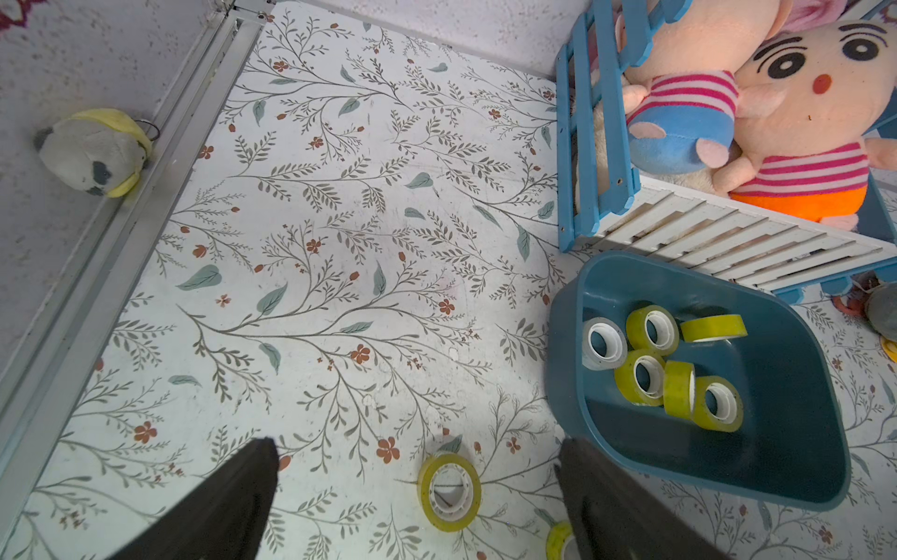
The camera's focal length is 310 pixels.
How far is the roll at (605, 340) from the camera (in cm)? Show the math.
True size ~ 4.7 cm
Edge pixels: (605, 318), (605, 369)
Size in pixels = 369 - 318 = 51 px
Distance = focal length * true size / size in pixels = 310 * 4.7 / 51 = 28.6 cm
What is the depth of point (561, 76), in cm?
42.4
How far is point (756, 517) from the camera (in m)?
0.285
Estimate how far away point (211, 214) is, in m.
0.289
